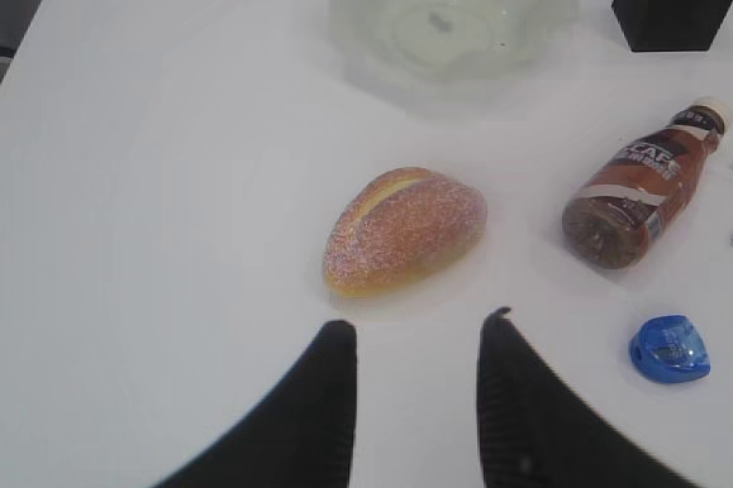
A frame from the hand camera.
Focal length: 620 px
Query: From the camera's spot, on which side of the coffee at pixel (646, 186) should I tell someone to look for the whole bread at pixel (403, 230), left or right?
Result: left
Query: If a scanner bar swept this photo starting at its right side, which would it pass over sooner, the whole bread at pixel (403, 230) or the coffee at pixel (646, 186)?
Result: the coffee
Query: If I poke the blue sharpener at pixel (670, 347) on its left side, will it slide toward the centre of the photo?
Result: no
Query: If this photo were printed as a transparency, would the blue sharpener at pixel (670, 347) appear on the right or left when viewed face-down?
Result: left
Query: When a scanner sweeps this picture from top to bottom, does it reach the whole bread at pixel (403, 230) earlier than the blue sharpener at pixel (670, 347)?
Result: yes
